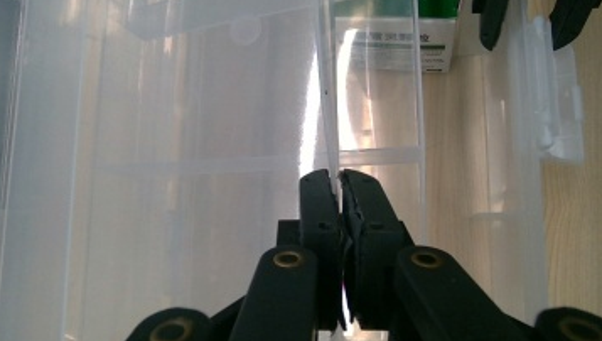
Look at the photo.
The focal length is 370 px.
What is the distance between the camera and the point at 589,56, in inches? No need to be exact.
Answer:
approximately 10 inches
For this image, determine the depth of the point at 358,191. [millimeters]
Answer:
approximately 103 millimeters
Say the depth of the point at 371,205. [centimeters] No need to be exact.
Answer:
approximately 9 centimeters
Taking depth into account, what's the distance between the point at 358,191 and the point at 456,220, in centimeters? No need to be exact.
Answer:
approximately 19 centimeters
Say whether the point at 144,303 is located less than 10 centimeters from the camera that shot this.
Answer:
no
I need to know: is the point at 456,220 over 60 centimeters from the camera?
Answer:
no
